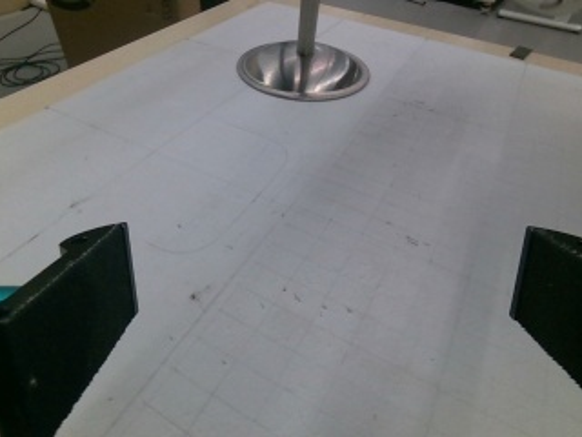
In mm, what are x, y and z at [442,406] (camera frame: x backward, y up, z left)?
(-192, -91, -74)

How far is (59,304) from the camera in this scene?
6.8 centimetres

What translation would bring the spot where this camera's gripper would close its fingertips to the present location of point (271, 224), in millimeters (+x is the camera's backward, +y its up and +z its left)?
(-158, 3, 21)

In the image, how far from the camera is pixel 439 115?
39.6 cm

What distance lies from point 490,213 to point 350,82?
0.207 metres

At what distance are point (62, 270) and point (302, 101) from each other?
0.354m

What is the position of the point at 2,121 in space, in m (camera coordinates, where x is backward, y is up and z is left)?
(-0.351, 0.088, 0.262)

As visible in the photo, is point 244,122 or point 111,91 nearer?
point 244,122

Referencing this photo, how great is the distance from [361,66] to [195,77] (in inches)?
7.30

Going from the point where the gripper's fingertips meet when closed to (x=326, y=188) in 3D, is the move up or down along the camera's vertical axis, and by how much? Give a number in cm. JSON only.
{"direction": "up", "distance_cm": 3.0}

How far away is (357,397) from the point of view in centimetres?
19.2

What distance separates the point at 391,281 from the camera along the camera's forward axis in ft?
0.800

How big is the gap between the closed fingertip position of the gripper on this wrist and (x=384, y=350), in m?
0.123

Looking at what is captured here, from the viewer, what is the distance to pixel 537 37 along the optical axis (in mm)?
2658

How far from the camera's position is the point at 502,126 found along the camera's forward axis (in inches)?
15.42

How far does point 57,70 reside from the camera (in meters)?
1.668

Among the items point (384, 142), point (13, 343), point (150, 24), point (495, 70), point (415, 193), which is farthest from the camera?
point (150, 24)

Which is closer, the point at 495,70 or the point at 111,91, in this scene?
the point at 111,91

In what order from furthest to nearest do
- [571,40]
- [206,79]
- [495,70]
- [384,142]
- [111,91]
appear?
1. [571,40]
2. [495,70]
3. [206,79]
4. [111,91]
5. [384,142]

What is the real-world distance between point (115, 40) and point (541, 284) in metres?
1.597

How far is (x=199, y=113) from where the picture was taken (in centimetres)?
36.7

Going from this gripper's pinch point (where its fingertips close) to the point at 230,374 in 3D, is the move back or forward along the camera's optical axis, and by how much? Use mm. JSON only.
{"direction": "forward", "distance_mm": 82}

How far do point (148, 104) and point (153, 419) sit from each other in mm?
289

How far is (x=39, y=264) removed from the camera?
0.765 ft

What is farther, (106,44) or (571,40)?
(571,40)

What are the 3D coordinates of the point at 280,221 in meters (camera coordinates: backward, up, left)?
(-0.275, -0.002, 0.007)

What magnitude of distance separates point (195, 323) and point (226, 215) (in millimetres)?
85
